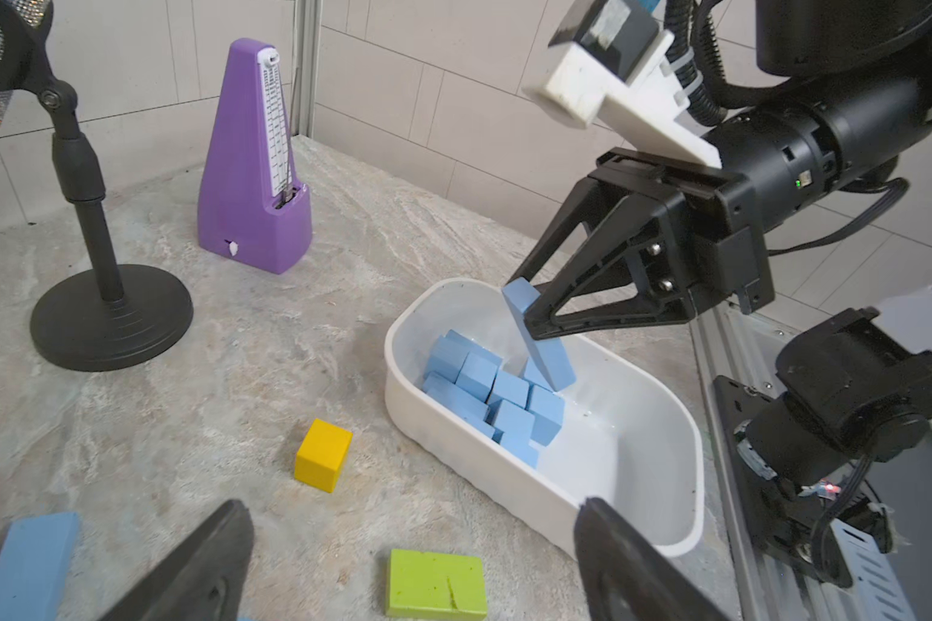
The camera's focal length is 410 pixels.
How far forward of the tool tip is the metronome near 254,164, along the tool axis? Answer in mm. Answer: About 323 millimeters, forward only.
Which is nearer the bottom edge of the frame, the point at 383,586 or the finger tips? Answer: The point at 383,586 is nearer the bottom of the frame than the finger tips.
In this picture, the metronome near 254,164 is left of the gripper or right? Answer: Confirmed: left.
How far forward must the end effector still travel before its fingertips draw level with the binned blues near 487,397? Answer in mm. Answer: 201 millimeters along the approach axis.
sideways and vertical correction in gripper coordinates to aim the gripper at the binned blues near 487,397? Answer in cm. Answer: Move 6.0 centimeters to the right and 14.9 centimeters down.
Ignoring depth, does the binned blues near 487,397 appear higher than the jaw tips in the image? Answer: Yes.
